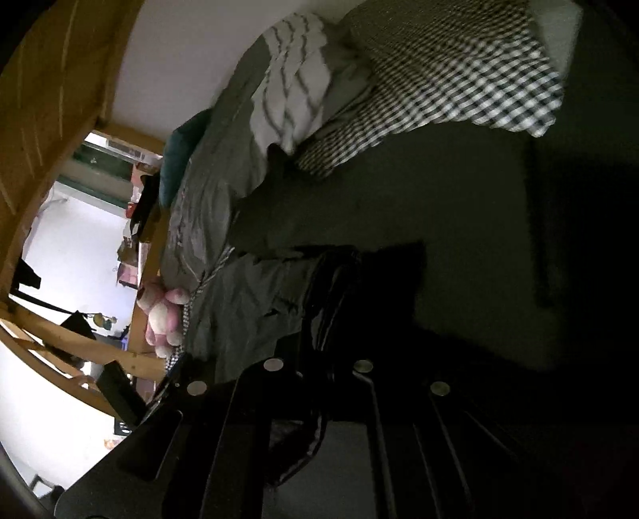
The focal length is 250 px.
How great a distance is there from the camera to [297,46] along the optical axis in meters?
0.382

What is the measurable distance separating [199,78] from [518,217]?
4.155 feet

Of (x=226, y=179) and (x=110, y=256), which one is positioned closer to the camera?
(x=226, y=179)

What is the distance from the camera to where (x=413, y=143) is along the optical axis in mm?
186

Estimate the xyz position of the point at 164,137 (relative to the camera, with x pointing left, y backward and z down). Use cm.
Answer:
(90.3, -112.2, -70.4)

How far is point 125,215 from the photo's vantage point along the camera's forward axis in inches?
68.37

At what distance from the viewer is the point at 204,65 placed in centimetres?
76.0

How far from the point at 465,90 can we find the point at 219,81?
1.122 m

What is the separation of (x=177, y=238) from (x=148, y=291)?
10.72 inches

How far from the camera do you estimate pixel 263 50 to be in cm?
56.9

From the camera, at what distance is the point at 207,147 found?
0.705m

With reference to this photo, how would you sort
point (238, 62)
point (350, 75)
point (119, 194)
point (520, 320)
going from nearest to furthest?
point (520, 320), point (350, 75), point (238, 62), point (119, 194)

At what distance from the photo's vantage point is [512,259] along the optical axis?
111 mm

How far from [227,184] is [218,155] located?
0.449 feet

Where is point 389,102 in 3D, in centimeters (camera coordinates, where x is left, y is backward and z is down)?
(-9.0, -24.7, -18.9)

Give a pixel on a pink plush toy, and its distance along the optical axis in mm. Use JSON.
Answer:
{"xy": [160, 315], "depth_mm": 742}

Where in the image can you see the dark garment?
[283, 287]

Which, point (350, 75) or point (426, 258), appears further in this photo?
point (350, 75)

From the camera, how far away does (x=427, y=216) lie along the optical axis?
6.33 inches
